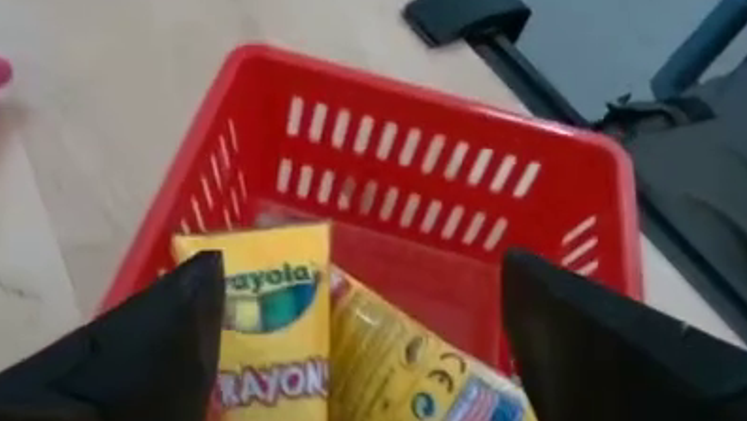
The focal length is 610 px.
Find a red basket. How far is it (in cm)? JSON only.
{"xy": [444, 178], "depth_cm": 18.3}
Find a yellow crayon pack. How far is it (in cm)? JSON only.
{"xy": [272, 376], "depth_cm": 11.6}
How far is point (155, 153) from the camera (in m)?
0.214
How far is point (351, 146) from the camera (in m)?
0.183
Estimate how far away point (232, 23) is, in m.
0.256
